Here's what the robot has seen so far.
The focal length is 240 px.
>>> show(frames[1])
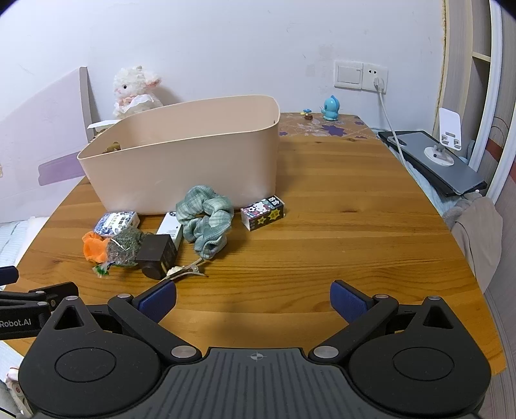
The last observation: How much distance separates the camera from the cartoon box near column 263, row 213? The depth is 29.0 cm.
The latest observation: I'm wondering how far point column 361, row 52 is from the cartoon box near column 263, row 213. Around 61.0 cm.
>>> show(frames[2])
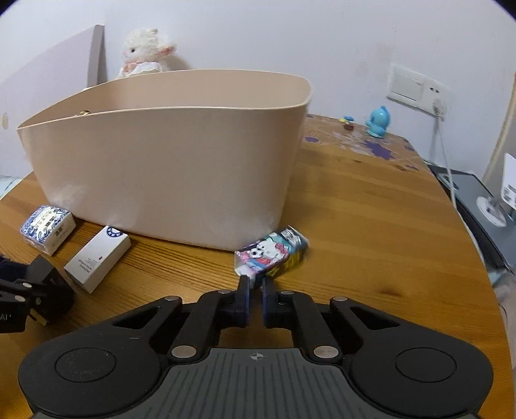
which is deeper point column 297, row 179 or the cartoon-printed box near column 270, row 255 That would be point column 297, row 179.
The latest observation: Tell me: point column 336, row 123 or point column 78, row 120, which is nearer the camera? Point column 78, row 120 is in front.
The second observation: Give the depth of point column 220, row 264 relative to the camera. 18.4 cm from the camera.
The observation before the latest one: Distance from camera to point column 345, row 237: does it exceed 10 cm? Yes.
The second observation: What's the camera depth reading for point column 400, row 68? Roughly 38.7 cm from the viewpoint.
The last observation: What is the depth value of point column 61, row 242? Point column 61, row 242 sits about 18.4 cm away.
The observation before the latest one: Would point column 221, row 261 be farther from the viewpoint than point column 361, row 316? Yes.
